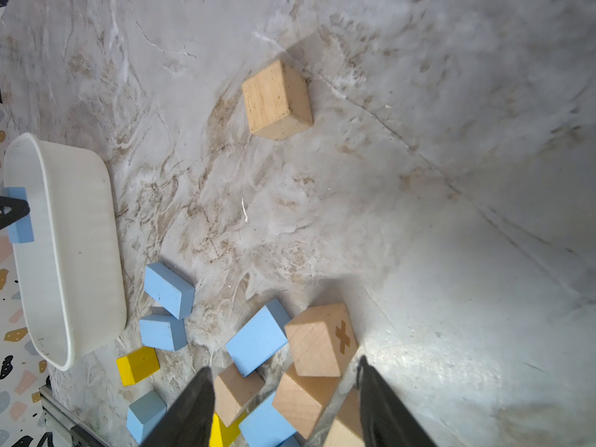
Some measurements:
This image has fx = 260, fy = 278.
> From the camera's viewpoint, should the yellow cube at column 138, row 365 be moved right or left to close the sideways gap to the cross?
right
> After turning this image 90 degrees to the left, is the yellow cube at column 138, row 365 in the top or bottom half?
bottom
